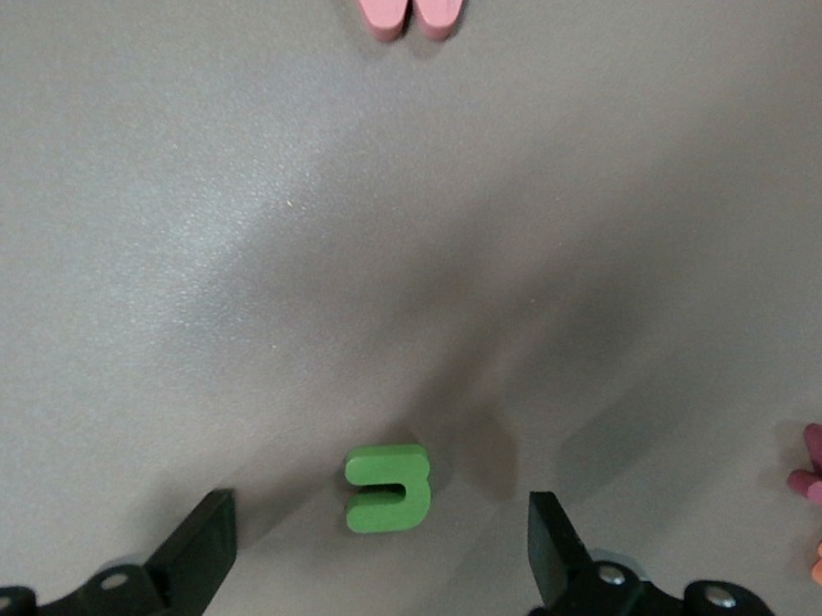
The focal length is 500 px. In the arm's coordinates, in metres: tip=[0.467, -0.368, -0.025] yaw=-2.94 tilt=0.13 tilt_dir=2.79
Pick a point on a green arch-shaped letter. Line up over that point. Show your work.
Green arch-shaped letter: at (387, 488)
Where the gripper would land: (383, 501)
Gap right in the picture ≈ 0.000 m
Gap up in the picture ≈ 0.012 m
Picture right, in the arm's axes = (cos(yaw), sin(yaw)) = (cos(-2.94), sin(-2.94)) = (-0.980, -0.200)
Picture up, in the arm's axes = (-sin(yaw), cos(yaw)) = (0.200, -0.980)
Move = gap right × picture right + gap up × picture up = 0.000 × (-0.980, -0.200) + 0.012 × (0.200, -0.980) = (0.002, -0.012) m
Target = tip + move = (0.467, -0.368) + (0.002, -0.012) = (0.469, -0.380) m
Distance to move = √(0.002² + (-0.012)²) = 0.012 m
Lined up to begin with (within 0.02 m)? 0.012 < 0.02, so yes
